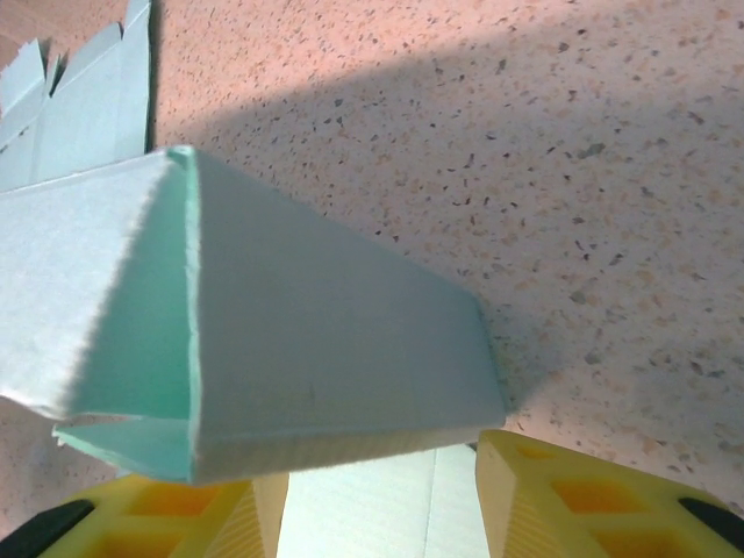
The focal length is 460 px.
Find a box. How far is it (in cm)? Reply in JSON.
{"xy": [326, 362], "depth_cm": 7.1}
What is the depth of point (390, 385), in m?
0.085
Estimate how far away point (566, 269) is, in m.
0.132
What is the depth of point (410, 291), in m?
0.106
